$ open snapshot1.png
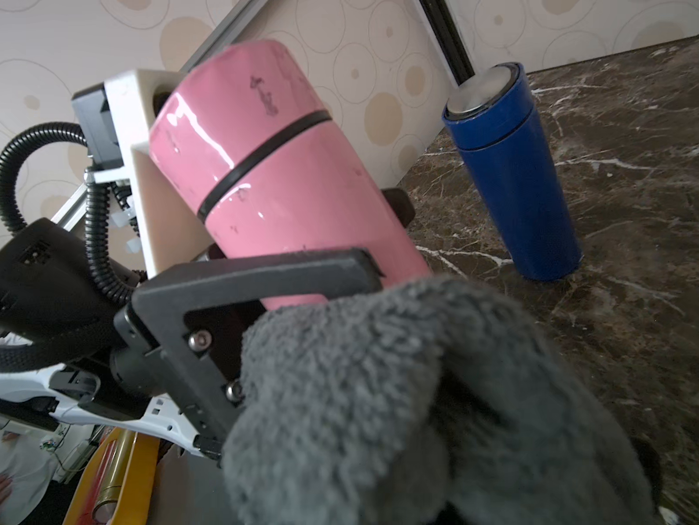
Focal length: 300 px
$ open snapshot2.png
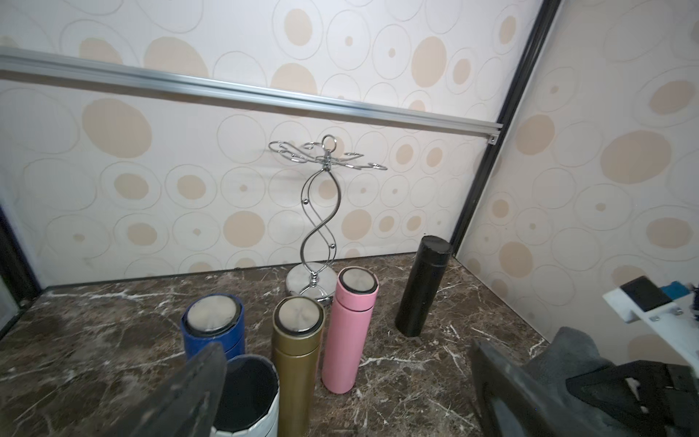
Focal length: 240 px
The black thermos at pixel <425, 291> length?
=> 0.230 metres
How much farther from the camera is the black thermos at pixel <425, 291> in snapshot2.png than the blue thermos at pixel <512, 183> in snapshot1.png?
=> 0.247 metres
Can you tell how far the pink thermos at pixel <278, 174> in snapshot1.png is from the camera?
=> 0.090 metres
